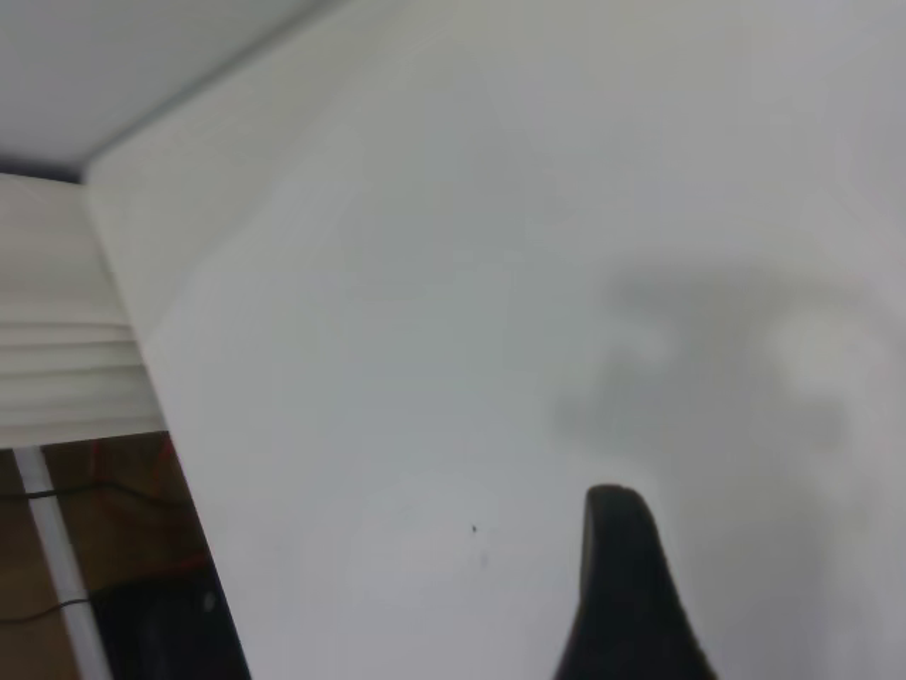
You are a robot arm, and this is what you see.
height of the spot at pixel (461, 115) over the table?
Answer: About 0.0 cm
